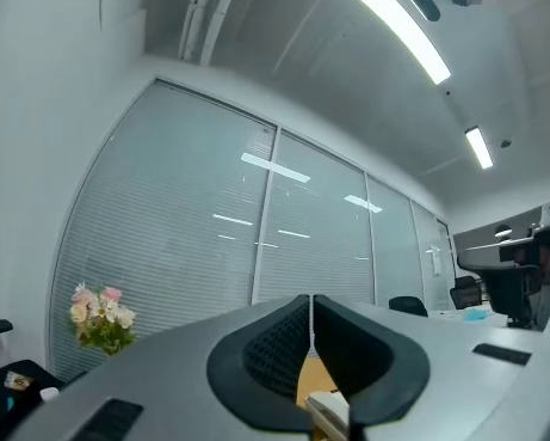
Input: Say whether the spot at [211, 250] is located less than 200 centimetres from the camera that shot this. Write 1 for yes and 0 for no.
Output: 1
Input: Can you tell if the spot at [345, 233] is more than 79 centimetres away from the camera? Write 1 for yes and 0 for no.
Output: 1
Input: Pick the farther one: the spot at [245, 79] or the spot at [411, 157].
Output: the spot at [411, 157]
Input: Estimate the distance from the camera to the spot at [474, 218].
Output: 252 centimetres
Input: Camera-to-spot at [403, 106] range?
Output: 190 centimetres
